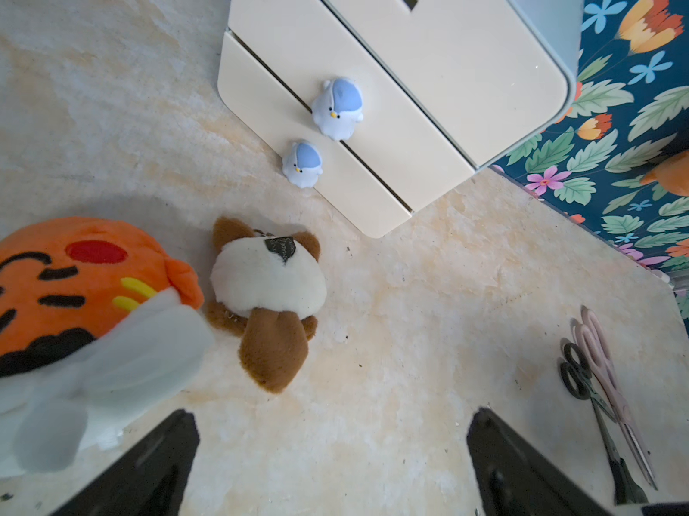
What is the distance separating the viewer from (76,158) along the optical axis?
17.5 cm

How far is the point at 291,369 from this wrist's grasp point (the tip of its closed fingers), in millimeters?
71

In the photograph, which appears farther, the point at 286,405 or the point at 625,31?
the point at 625,31

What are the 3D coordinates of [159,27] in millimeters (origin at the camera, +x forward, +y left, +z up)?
(229, 150, 174)

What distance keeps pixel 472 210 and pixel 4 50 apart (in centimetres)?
41.8

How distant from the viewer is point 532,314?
1.168 ft

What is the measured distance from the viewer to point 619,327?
462 millimetres

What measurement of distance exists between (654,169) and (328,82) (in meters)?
0.496

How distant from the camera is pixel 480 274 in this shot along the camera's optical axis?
0.331 meters

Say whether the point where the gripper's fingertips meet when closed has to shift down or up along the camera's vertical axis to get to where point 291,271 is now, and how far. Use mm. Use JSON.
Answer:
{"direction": "up", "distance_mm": 43}

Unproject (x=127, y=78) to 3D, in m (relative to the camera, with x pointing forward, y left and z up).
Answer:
(0.205, 0.157, 0.122)

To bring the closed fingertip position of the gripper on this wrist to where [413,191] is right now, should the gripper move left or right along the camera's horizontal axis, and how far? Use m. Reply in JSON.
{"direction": "right", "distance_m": 0.051}

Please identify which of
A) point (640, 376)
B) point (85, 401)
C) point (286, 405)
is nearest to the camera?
point (85, 401)

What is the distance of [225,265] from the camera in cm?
17.1

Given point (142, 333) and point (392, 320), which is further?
point (392, 320)

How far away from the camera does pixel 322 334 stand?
0.714ft

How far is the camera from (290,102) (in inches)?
7.90

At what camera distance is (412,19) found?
0.461ft

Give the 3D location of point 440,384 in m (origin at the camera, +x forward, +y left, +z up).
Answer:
(0.257, -0.084, -0.105)

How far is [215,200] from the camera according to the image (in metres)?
0.209

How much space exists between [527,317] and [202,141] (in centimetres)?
38.3

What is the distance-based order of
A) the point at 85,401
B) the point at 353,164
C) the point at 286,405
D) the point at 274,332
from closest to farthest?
the point at 85,401 < the point at 274,332 < the point at 286,405 < the point at 353,164

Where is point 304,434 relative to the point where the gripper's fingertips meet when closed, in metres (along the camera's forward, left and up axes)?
(0.096, 0.025, -0.059)

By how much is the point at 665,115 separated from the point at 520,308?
11.04 inches

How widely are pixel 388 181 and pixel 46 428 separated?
0.663 feet

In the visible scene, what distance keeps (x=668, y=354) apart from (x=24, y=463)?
0.809 metres
